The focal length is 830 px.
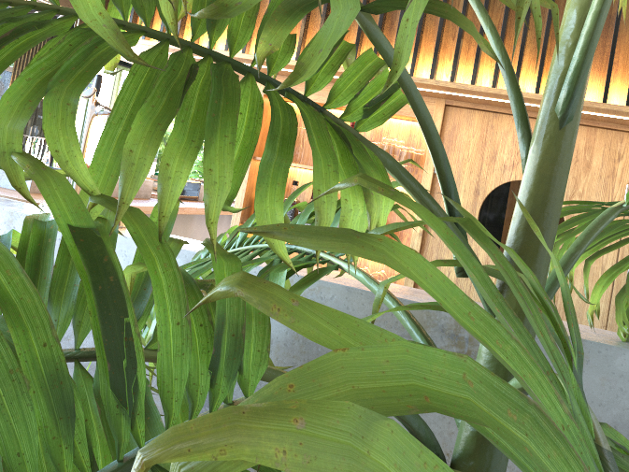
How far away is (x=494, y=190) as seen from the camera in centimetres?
439

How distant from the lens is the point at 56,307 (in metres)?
1.23

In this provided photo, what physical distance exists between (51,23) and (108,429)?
1.73 ft

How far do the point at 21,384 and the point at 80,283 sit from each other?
1.64ft

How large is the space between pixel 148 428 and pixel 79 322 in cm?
20

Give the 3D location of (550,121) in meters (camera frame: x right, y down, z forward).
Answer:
(0.37, -0.18, 1.27)

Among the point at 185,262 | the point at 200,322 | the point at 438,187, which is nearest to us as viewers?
the point at 200,322

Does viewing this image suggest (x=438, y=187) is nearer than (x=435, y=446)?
No

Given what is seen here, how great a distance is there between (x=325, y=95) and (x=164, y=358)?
3.88 m

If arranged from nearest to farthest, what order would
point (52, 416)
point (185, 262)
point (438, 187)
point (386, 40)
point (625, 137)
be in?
point (52, 416)
point (386, 40)
point (185, 262)
point (625, 137)
point (438, 187)

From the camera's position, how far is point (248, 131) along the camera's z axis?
1064mm

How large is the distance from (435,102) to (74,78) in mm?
3668

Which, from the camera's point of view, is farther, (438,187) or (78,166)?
(438,187)

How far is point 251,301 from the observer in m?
0.47

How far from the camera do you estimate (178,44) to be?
1132 mm

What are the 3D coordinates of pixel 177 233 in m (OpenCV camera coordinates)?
(-1.22, -0.03, 7.46)

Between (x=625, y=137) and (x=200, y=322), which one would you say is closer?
(x=200, y=322)

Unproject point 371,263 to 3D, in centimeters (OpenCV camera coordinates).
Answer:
(33, 15, 482)

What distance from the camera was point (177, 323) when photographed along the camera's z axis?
894 millimetres

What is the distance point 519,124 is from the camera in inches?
52.8

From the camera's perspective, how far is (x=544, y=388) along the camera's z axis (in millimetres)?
543

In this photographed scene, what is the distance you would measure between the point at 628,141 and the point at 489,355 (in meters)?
3.20

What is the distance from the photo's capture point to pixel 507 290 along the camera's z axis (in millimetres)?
1302
